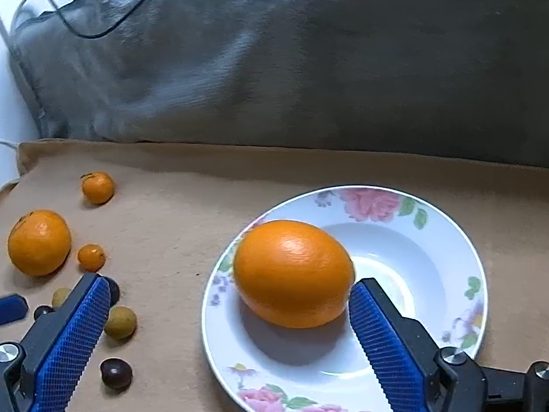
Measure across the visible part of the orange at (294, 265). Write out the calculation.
True size: about 6.2 cm
Opposite edges: (276, 324), (308, 224)
Size in the image = sqrt((308 - 276)^2 + (324 - 224)^2) = 105 px
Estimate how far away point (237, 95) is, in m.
0.30
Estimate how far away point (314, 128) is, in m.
0.30
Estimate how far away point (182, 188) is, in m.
0.36
